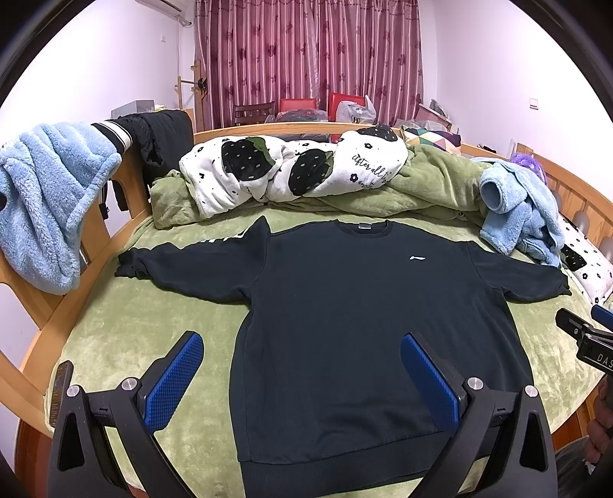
does the black sweatshirt @ (364, 318) exceed 0.5 meters in distance from the camera
no
does the spot at pixel (482, 271) exceed 0.7 meters in distance from the camera
no
does the spot at pixel (227, 138) exceed 1 meter in distance from the camera
no
